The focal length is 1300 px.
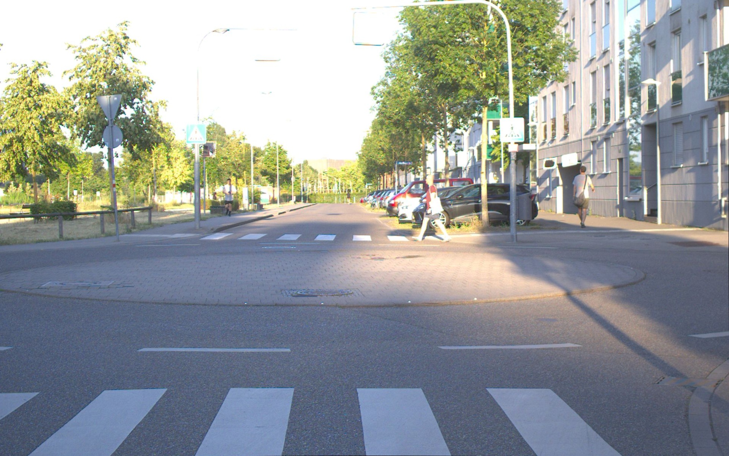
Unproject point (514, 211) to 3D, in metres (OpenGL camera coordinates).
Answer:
(5.09, 0.41, -43.40)

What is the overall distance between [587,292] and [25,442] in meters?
11.6

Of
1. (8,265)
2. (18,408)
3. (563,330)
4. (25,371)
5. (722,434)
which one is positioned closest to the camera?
(722,434)

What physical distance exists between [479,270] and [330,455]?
48.7 ft

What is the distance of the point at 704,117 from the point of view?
125 feet

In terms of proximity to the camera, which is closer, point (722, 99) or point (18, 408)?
point (18, 408)

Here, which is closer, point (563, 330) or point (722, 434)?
point (722, 434)

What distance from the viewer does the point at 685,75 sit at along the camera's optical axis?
40.4 meters

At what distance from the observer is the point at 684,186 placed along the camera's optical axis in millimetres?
40530

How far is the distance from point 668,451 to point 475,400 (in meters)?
2.09

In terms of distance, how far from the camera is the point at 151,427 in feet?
28.7

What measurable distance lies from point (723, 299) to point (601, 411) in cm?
912

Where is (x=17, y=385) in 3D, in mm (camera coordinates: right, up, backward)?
(-2875, -1344, -10863)

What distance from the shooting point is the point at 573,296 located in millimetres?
18260

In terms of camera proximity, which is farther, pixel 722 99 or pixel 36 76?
pixel 36 76

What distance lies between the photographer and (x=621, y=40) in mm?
49395

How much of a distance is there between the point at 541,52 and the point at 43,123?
21.7m

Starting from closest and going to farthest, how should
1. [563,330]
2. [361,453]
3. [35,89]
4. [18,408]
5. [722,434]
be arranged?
[361,453] < [722,434] < [18,408] < [563,330] < [35,89]

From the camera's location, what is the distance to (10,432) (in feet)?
28.3

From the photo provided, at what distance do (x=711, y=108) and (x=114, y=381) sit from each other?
95.9ft

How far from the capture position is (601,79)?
53828 mm

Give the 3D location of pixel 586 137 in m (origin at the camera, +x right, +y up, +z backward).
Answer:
(9.97, 3.78, -57.82)

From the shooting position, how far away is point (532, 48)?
38.1 m
